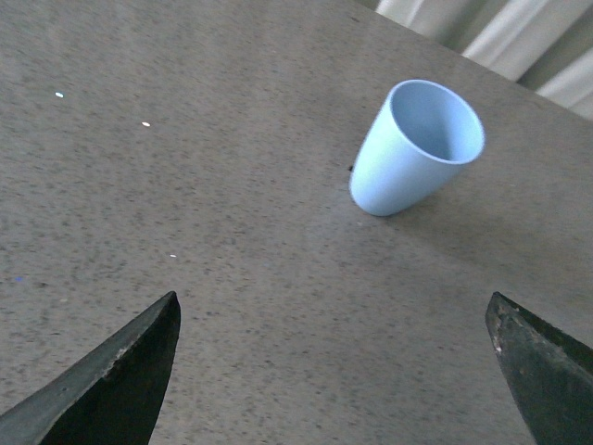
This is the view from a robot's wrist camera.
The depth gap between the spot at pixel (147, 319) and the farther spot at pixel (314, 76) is 13.0 in.
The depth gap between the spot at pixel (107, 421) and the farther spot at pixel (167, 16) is 13.0 in.
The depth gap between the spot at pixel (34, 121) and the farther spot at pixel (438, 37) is 8.9 in.
